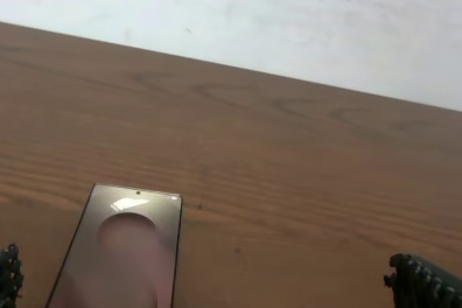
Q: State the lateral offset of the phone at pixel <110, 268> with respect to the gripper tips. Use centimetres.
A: Left 7.2 centimetres
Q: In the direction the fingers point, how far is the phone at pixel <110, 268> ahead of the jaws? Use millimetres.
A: About 127 millimetres
